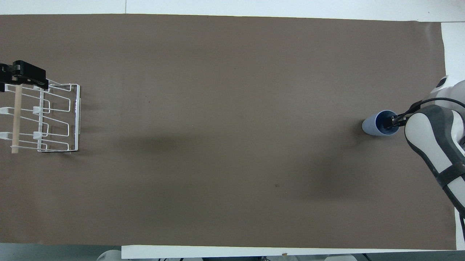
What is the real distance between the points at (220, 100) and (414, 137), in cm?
55.7
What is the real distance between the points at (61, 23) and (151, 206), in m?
0.721
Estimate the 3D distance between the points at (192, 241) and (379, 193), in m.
0.648
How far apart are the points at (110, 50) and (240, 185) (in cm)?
66.0
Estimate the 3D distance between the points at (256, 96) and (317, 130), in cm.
24.2
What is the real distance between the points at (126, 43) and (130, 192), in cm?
52.2
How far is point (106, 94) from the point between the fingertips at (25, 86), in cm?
31.6
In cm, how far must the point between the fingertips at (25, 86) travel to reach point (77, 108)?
32.2
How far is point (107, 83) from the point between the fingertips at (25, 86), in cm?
32.3
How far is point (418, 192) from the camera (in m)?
0.840
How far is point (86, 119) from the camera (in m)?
0.849
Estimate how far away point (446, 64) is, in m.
0.879
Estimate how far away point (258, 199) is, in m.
0.835
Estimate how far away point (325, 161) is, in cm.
84.3
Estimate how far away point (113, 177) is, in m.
0.829
